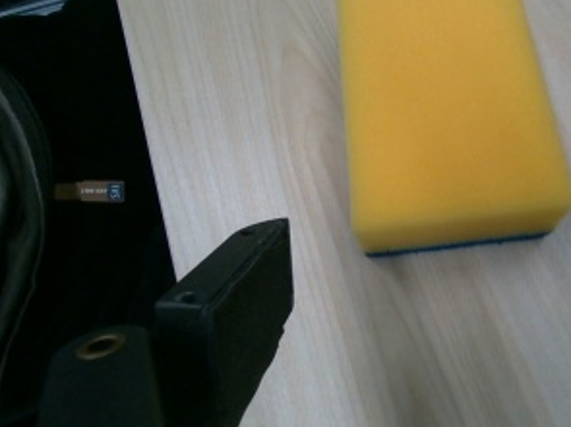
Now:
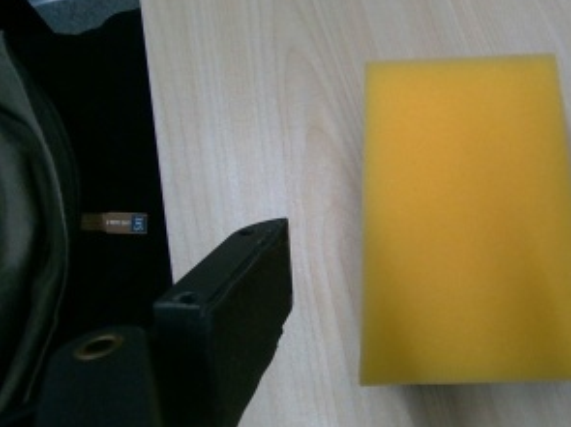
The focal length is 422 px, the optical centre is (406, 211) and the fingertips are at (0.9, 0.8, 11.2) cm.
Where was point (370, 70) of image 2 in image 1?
out of view
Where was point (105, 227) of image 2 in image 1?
[80, 195]
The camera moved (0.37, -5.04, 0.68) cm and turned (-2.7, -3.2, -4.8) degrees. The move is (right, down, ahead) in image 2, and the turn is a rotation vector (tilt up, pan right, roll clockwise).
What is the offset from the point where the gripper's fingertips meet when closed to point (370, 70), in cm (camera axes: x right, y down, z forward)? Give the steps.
Match in image 1: out of view, so can't triangulate
Depth ≈ 15.0 cm
Right of the camera = (x - centre x) · depth / focal length = (370 - 406) · 15.0 / 422 = -1.3 cm
Down from the camera = (y - centre y) · depth / focal length = (70 - 211) · 15.0 / 422 = -5.0 cm
From the fingertips = (right, down, depth) - fingertips = (-1.3, -5.0, 15.0) - (0.9, 0.8, 11.2) = (-2.2, -5.8, 3.8) cm
Between the fingers? no
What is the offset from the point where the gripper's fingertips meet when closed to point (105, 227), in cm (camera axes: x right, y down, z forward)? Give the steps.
Match in image 1: (80, 195)
Lens distortion: small
Corrected for the turn = (80, 195) rotated by (2.7, 3.2, 4.8) degrees = (118, 151)
Shift in y = 151 - 227 = -76 px
Pixels from centre = 151 - 211 = -60 px
Depth = (focal length · move down - pixels from centre · move ahead) / shift = (422 · (-5.04) - (-60) · 0.68) / (-76) = (-2126.88 - (-40.8)) / (-76) = -2086.08 / (-76) = 27.4 cm
Right of the camera ≈ -19.8 cm
Down from the camera ≈ 1.0 cm
From the fingertips = (right, down, depth) - fingertips = (-19.8, 1.0, 27.4) - (0.9, 0.8, 11.2) = (-20.7, 0.2, 16.2) cm
Between the fingers? no
